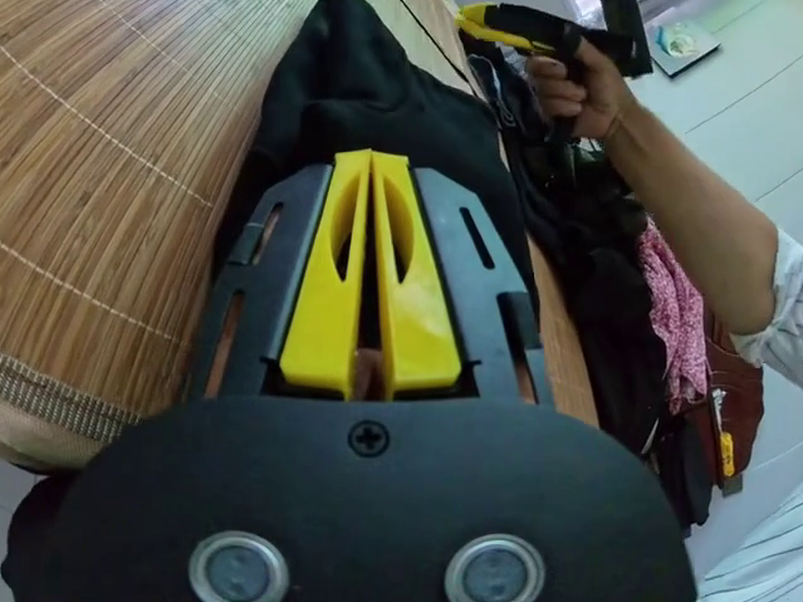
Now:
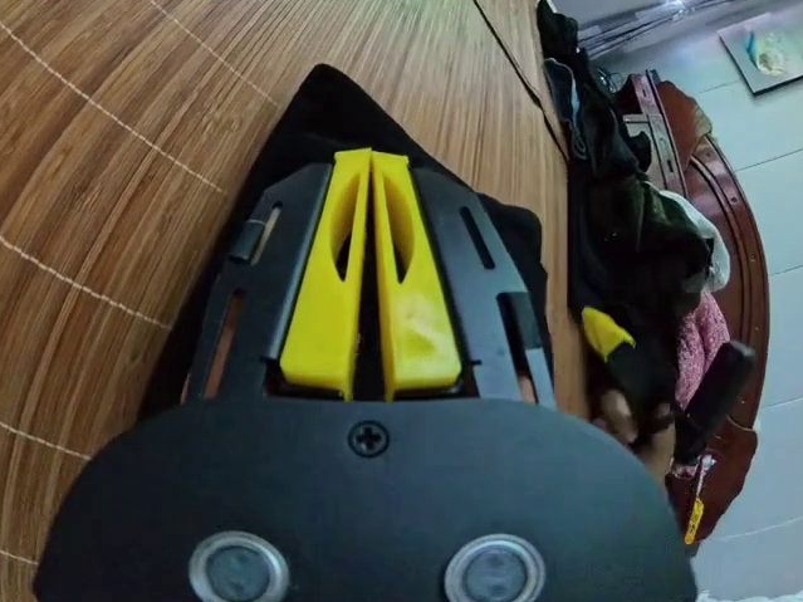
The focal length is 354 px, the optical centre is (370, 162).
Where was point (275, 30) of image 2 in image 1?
out of view
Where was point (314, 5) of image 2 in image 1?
out of view
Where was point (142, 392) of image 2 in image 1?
[255, 90]
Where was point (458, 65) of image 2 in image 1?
[399, 33]
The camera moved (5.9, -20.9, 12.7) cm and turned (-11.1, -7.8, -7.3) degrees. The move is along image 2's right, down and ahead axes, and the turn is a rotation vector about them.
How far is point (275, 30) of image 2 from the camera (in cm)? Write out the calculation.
Same point in image 1: out of view, so can't triangulate
Estimated depth ≈ 22.2 cm
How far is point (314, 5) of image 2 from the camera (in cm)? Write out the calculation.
Same point in image 1: out of view, so can't triangulate
Estimated depth ≈ 25.4 cm
